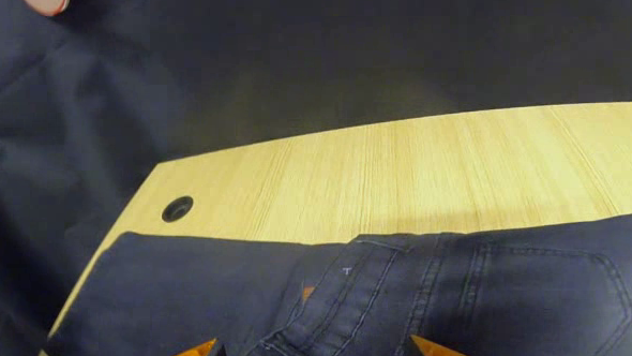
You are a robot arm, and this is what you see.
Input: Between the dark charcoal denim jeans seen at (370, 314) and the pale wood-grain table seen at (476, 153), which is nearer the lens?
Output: Pretty sure it's the dark charcoal denim jeans.
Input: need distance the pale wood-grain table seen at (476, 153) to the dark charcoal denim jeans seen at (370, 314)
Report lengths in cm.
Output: Roughly 25.5 cm in a straight line.
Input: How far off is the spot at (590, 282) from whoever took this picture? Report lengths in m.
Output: I'd estimate 0.169 m.
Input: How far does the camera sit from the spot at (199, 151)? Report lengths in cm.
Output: The depth is 55.1 cm.
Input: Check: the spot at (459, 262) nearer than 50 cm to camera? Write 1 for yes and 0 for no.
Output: 1
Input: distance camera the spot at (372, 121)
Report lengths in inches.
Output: About 18.5 in from the camera.
